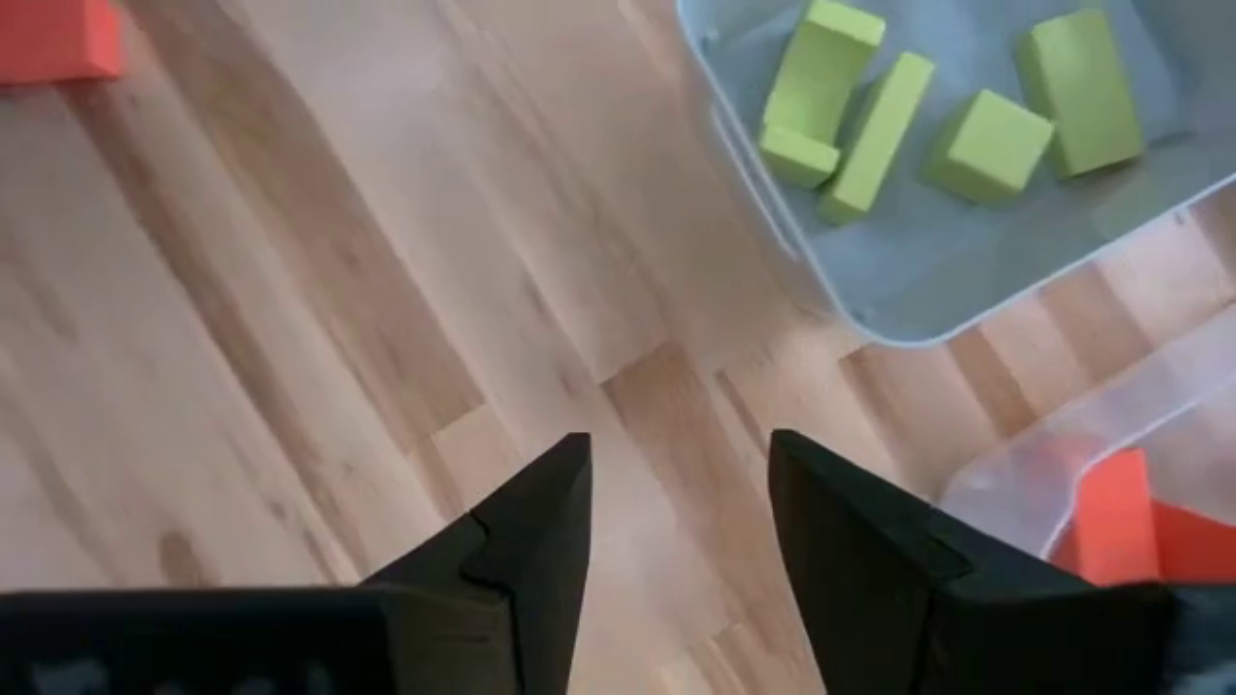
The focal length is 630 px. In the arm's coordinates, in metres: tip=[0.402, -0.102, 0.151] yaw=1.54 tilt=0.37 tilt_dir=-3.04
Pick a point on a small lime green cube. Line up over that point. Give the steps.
Small lime green cube: pixel (993, 141)
Where the gripper would land: (674, 395)
Offset right in the picture ≈ 0.117 m
Offset up in the picture ≈ 0.097 m
Picture right, in the arm's axes = (cos(yaw), sin(yaw)) = (cos(1.54), sin(1.54)) = (0.031, 1.000)
Picture up, in the arm's axes = (-sin(yaw), cos(yaw)) = (-1.000, 0.031)
Move = offset right · picture right + offset up · picture up = 0.117 · (0.031, 1.000) + 0.097 · (-1.000, 0.031) = (-0.093, 0.120) m
New position = tip + move = (0.402, -0.102) + (-0.093, 0.120) = (0.309, 0.018) m
Distance to move = √((-0.093)² + 0.120²) = 0.152 m
Lined up before moving (within 0.02 m)? 0.152 ≥ 0.02, so no
